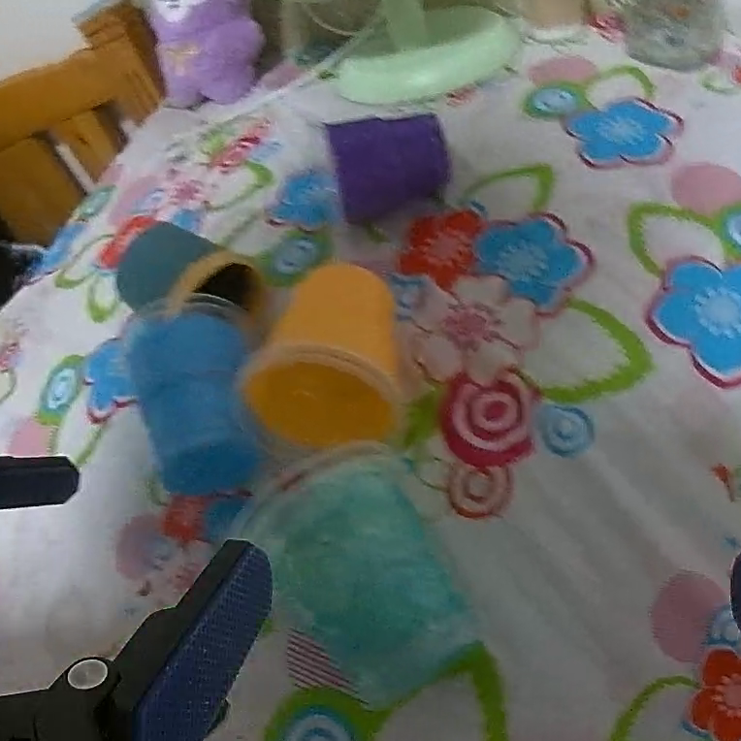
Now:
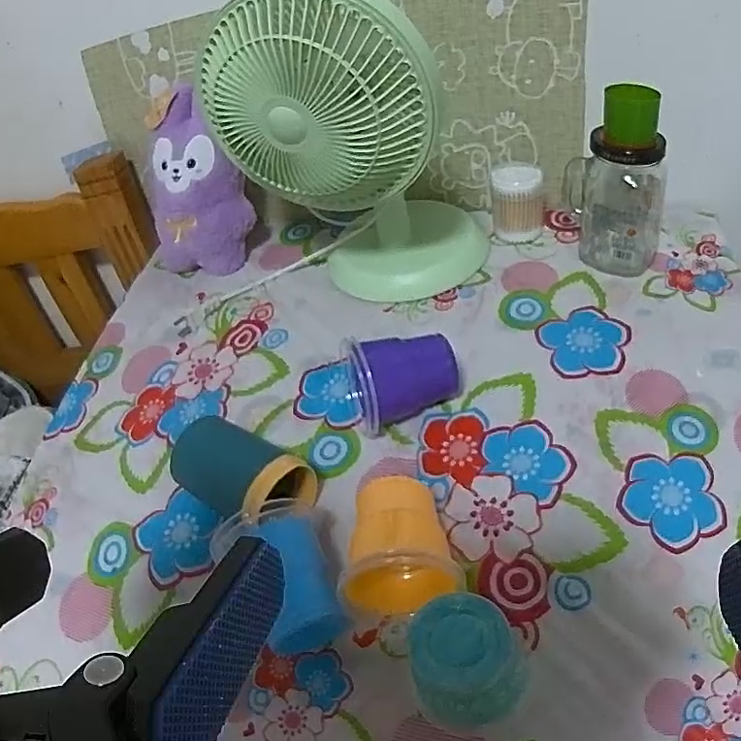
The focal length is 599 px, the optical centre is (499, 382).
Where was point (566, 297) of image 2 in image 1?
[606, 88]
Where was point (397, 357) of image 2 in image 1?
[374, 139]
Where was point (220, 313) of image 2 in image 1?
[217, 136]
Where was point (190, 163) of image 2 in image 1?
out of view
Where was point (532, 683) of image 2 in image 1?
[491, 556]
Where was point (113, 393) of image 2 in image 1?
[99, 229]
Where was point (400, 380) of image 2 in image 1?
[375, 165]
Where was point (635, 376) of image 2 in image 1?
[684, 169]
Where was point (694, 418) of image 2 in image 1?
out of view
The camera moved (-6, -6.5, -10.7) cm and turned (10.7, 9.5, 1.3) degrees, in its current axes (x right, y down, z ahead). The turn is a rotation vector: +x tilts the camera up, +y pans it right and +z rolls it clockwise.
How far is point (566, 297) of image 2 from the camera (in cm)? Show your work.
Match in image 1: (606, 88)
Lens distortion: too large to triangulate
Depth by eye ≈ 57.5 cm
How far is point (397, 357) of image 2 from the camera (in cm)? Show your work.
Match in image 1: (374, 139)
Lens distortion: too large to triangulate
Depth by eye ≈ 44.0 cm
